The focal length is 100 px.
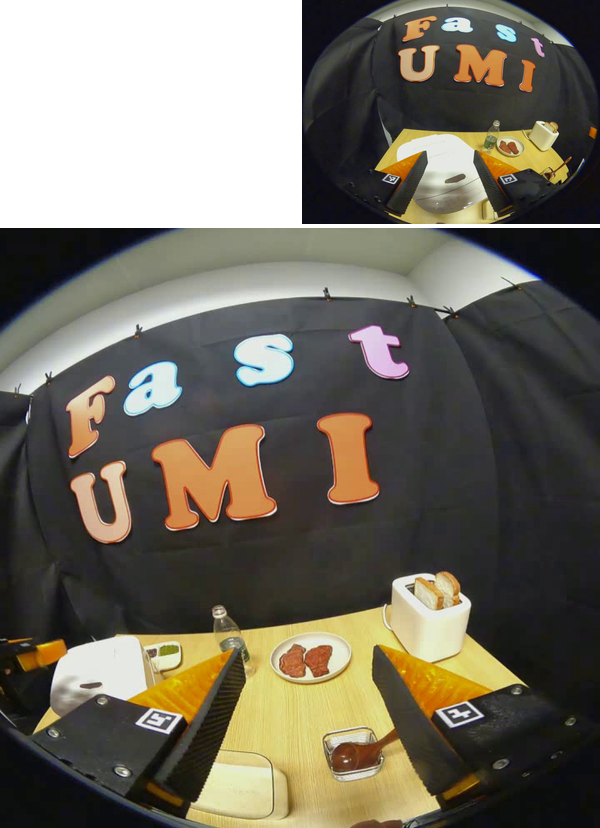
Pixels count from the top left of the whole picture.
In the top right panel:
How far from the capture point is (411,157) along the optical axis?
12.0 cm

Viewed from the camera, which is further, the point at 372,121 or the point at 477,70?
the point at 372,121

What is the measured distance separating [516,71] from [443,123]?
73.4cm

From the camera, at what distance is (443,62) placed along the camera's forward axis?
57.9cm

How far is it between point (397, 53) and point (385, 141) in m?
0.96

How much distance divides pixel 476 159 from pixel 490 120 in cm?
66.3

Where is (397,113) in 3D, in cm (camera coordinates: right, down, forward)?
(-49.8, 2.0, 82.3)

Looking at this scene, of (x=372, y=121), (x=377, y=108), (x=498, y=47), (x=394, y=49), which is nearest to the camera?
(x=498, y=47)

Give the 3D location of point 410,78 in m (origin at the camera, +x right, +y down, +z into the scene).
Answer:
(-0.296, -0.279, 0.647)

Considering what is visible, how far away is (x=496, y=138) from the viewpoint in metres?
0.42

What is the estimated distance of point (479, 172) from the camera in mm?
105

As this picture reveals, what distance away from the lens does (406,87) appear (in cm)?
68.6

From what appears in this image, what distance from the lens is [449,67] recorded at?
0.59 meters

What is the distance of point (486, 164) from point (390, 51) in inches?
37.63

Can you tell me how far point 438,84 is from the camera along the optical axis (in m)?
0.65

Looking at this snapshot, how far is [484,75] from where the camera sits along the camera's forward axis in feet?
1.95

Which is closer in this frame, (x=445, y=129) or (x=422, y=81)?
(x=422, y=81)
